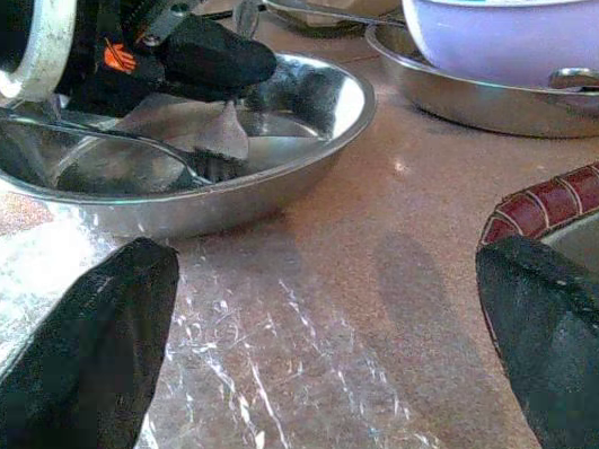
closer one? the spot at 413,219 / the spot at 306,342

The spot at 306,342.

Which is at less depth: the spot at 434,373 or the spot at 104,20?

Pretty sure it's the spot at 434,373.

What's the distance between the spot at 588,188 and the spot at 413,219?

It comes to 8 cm.

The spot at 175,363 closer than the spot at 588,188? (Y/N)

Y

